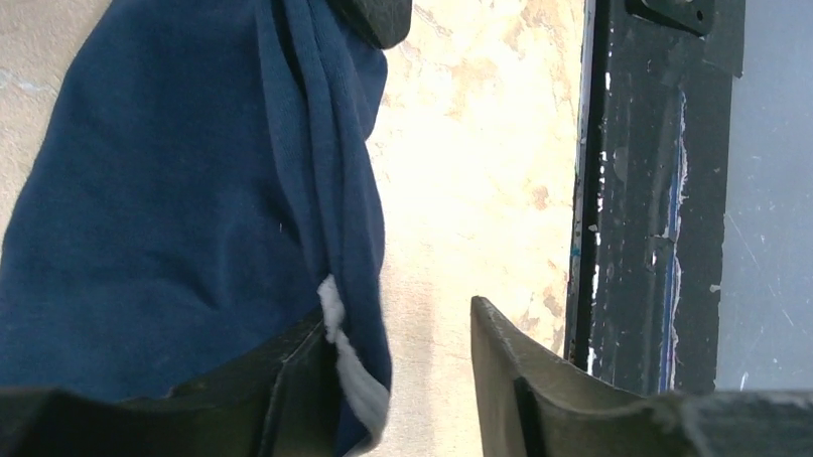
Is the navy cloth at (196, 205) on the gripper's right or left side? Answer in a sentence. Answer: Measured against the claw, the navy cloth lies left.
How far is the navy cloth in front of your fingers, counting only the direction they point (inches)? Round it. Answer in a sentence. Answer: Only counting the approach direction, the navy cloth is forward of the fingertip plane by 1 in.
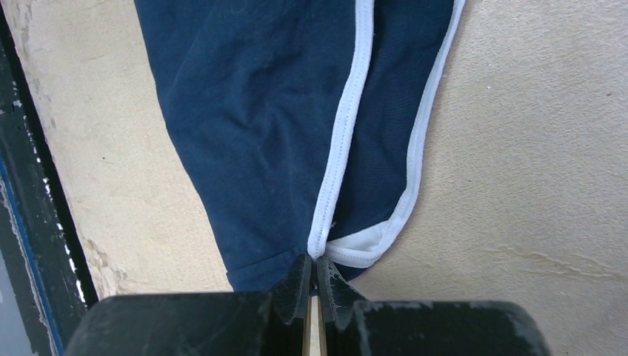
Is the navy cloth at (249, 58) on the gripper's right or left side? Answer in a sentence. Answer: Measured against the claw, the navy cloth at (249, 58) lies left.
